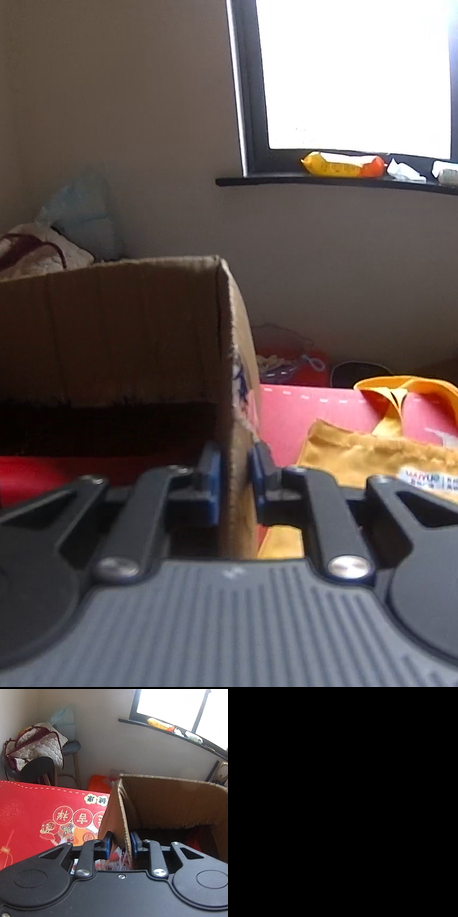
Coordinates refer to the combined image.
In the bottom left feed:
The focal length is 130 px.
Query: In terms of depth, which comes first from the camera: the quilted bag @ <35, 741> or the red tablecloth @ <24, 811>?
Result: The red tablecloth
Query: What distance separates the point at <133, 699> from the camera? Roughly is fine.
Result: 0.87 meters
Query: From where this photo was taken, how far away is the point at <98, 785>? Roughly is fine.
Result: 1.26 meters
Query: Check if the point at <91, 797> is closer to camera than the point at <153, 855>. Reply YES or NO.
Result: NO
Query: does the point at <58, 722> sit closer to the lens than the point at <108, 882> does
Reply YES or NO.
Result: NO
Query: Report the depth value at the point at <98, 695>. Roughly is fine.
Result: 0.83 meters
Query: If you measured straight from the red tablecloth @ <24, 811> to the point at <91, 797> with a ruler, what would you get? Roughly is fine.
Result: 0.28 meters
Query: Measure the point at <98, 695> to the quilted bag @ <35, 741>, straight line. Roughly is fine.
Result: 0.65 meters
